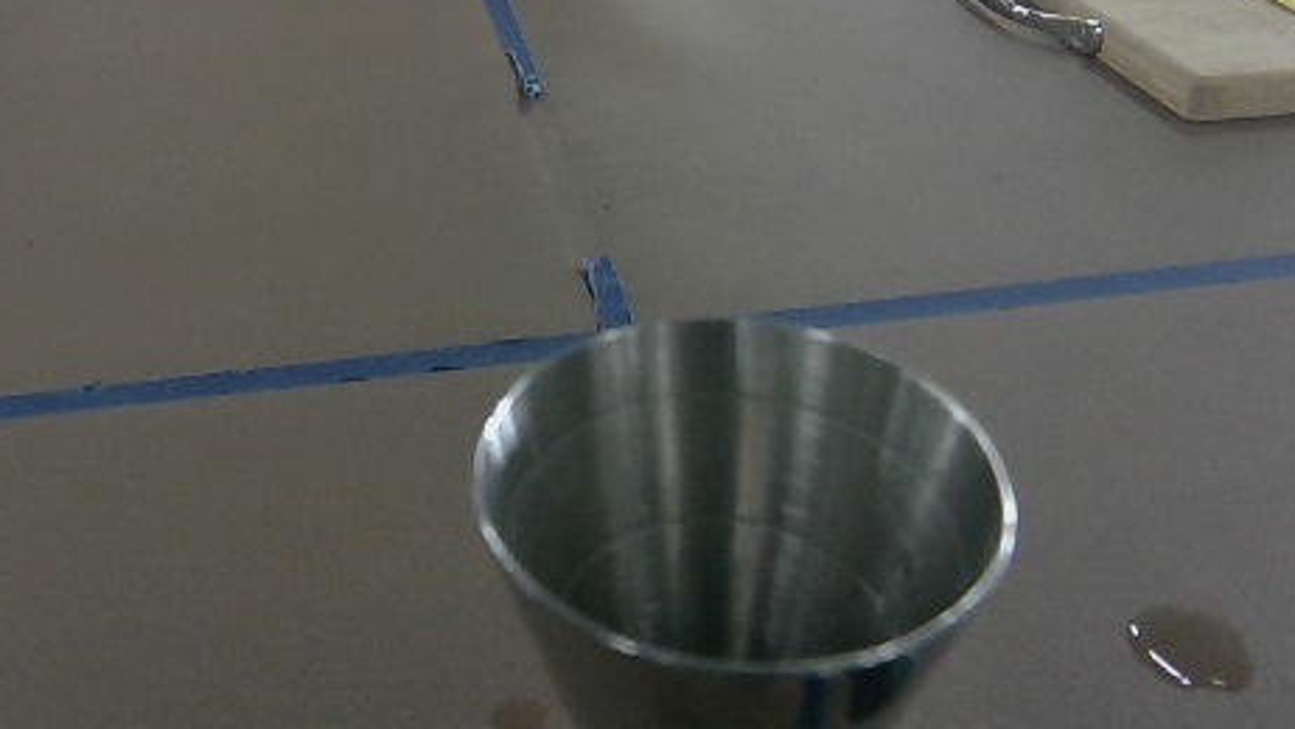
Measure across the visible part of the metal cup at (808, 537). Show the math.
Actual size ≈ 4.5 cm
Endpoints: (548, 664), (994, 447)
Apparent size = √((994 − 548)² + (664 − 447)²) = 496 px
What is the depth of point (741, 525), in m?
0.141
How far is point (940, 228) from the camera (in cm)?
38.2
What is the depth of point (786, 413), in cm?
13.6
